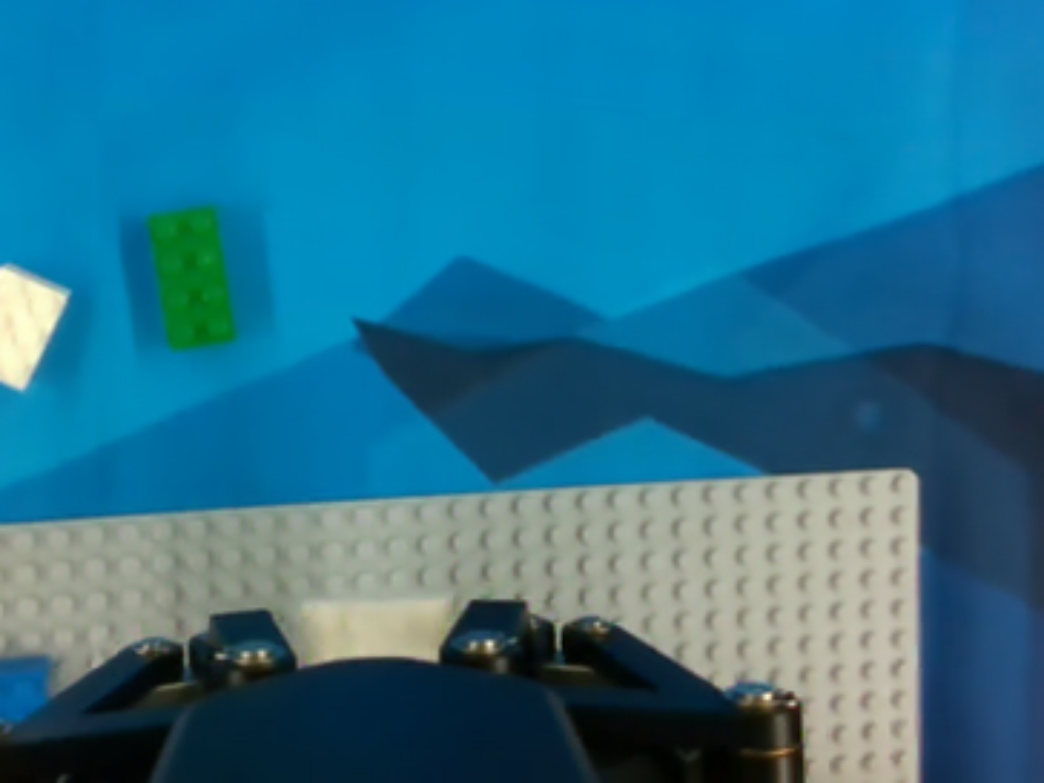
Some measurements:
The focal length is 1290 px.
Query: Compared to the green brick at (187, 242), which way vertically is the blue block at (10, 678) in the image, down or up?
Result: Down.
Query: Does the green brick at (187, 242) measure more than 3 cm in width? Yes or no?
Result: No.
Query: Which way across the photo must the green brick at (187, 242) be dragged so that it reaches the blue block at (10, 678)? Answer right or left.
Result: Left.
